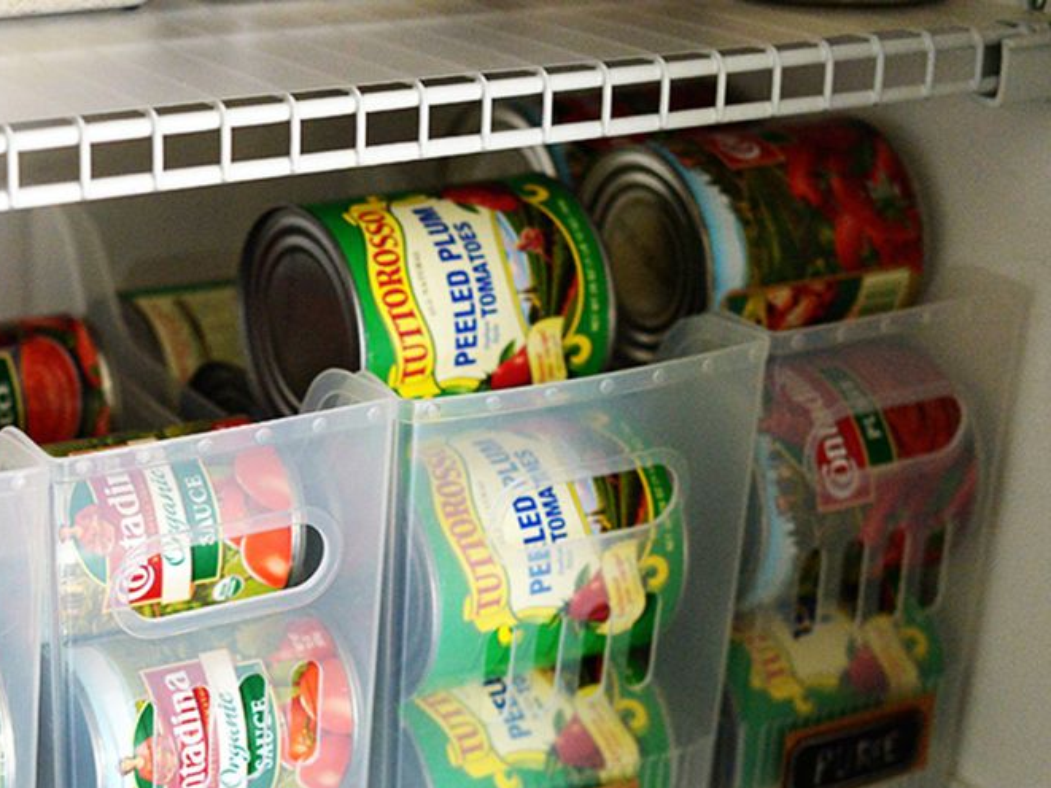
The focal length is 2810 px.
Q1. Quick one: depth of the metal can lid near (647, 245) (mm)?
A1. 1281

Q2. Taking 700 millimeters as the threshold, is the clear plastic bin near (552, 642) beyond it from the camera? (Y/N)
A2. Y

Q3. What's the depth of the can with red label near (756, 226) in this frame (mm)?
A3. 1228

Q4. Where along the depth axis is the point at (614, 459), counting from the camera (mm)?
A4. 1163

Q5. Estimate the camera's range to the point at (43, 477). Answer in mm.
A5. 1042

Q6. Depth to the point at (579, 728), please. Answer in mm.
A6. 1201

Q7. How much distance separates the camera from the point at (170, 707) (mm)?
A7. 1094

